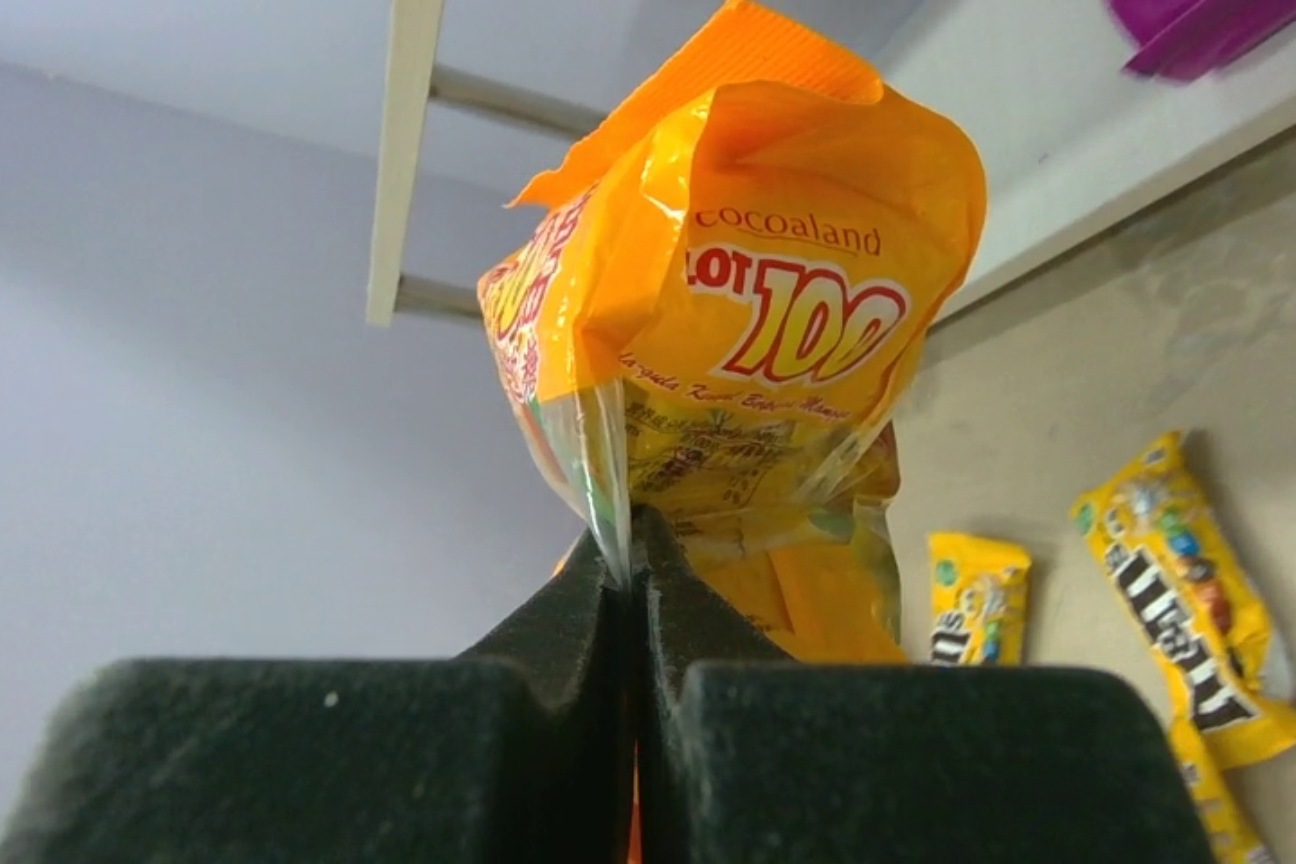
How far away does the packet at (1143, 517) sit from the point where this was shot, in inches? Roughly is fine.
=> Roughly 13 inches.
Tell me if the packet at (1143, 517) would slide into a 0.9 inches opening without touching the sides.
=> No.
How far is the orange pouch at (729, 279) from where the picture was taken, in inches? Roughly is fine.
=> Roughly 4 inches.
